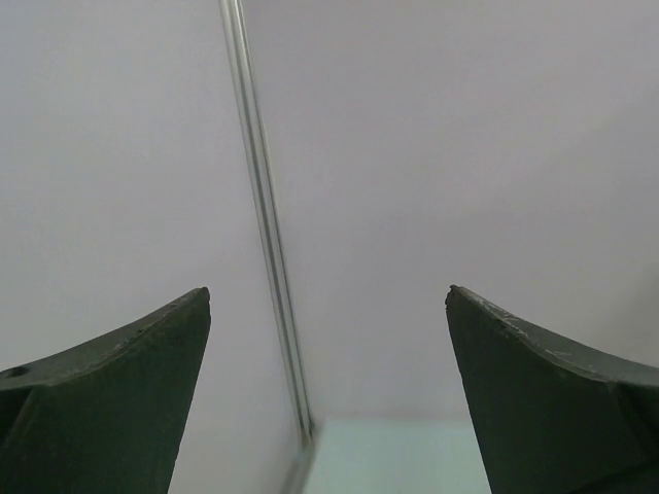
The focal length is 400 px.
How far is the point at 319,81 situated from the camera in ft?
2.336

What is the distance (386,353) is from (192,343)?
2.402 ft

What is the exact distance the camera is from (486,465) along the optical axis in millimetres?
114

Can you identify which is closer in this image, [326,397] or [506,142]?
[506,142]

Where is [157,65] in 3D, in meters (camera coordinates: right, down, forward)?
(-0.225, -0.236, 0.509)

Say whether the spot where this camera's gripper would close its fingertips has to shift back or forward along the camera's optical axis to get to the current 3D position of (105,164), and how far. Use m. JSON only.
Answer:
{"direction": "forward", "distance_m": 0.271}

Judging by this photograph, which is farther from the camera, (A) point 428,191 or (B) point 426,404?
(B) point 426,404

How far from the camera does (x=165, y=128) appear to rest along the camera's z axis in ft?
1.708

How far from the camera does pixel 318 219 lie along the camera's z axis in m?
0.782

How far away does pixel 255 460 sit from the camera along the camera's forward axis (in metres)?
0.682

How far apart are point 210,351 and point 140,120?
0.325 meters

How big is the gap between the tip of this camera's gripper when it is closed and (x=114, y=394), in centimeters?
7.9

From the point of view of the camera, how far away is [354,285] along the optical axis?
0.801 m

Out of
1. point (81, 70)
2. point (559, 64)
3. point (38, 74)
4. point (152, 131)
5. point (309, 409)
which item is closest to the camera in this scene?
point (38, 74)

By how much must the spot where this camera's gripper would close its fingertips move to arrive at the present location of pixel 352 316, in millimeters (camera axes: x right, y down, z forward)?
(42, 117, 670)

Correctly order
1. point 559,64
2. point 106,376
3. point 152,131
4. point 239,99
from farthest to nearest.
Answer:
point 239,99 → point 559,64 → point 152,131 → point 106,376

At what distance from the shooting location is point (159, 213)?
19.66 inches

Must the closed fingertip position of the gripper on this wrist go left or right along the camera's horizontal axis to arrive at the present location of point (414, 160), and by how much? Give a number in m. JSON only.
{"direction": "right", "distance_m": 0.146}

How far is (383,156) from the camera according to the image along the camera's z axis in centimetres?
72.2

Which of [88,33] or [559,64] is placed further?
[559,64]

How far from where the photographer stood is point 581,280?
0.701m

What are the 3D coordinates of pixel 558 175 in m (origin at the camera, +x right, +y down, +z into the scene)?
(0.375, -0.125, 0.665)

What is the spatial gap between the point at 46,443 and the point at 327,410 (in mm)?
887

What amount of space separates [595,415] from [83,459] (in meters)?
0.092

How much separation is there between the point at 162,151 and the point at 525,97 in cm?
55.9

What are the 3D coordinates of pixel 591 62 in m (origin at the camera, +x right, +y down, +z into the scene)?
(0.397, -0.289, 0.611)

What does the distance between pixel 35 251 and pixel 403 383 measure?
69.0 centimetres
